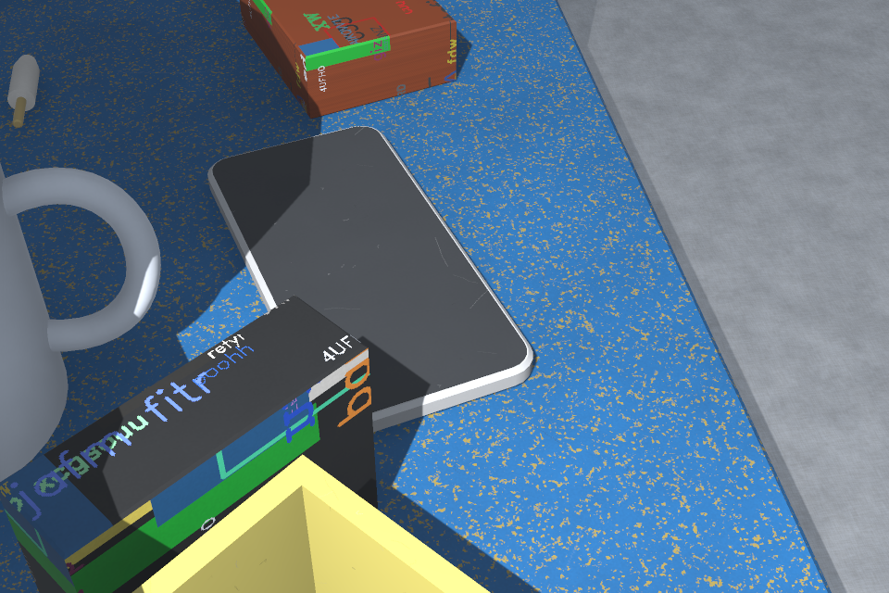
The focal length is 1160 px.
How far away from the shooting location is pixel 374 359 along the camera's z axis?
36.4 centimetres

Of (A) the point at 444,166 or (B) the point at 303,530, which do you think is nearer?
(B) the point at 303,530

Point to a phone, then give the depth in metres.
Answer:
[371, 268], 0.397 metres

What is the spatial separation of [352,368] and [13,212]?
0.11 meters

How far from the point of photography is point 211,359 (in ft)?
0.92

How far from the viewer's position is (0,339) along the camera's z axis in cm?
31.6

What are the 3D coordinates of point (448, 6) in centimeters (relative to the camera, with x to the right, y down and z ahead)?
(0.2, -13.7, 54.7)

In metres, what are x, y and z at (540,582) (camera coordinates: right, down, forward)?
(0.026, 0.078, 0.314)

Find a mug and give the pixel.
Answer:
(26,313)

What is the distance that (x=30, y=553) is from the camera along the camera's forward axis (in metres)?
0.26

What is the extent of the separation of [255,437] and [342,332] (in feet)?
0.12

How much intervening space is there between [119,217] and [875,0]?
2.23m

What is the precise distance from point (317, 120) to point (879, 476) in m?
1.13

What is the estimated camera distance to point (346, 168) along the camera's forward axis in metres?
0.44

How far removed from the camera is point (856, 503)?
4.492ft

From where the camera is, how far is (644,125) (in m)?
1.95

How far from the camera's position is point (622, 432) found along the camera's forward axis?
0.35 meters

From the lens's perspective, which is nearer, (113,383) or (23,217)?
(113,383)

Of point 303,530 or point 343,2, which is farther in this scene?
point 343,2
